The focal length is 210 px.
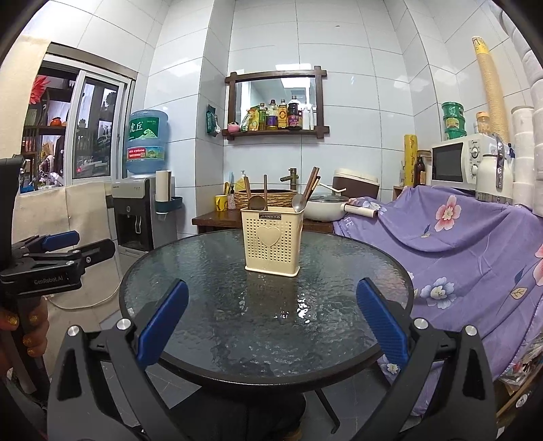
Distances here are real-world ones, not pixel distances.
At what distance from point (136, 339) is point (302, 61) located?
71.35 inches

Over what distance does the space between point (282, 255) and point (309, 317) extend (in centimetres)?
18.2

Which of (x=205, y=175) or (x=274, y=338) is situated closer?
(x=274, y=338)

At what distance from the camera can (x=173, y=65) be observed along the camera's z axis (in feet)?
3.558

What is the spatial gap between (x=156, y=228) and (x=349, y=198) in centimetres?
116.1

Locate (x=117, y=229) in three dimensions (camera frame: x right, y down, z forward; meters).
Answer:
(-0.981, 0.069, 1.067)

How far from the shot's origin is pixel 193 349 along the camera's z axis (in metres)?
0.248

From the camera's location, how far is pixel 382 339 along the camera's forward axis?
0.079 meters

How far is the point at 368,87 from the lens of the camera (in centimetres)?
124.0

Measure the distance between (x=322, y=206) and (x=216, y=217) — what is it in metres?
0.621

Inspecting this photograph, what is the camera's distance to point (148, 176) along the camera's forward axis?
1.023m

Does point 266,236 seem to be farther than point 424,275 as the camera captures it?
No

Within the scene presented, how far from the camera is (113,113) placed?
3.207 feet

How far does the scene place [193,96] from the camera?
3.629 ft

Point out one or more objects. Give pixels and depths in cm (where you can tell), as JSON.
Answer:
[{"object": "cream perforated utensil holder", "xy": [272, 239], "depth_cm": 48.8}, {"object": "metal spoon", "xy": [299, 203], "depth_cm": 49.9}, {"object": "round glass table", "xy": [221, 305]}, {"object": "dark wooden spoon", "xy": [256, 202], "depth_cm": 52.7}]

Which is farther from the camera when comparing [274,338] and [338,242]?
[338,242]

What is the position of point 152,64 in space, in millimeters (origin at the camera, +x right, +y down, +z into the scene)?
(-942, -1226, 1112)

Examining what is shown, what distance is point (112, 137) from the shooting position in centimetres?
100.9
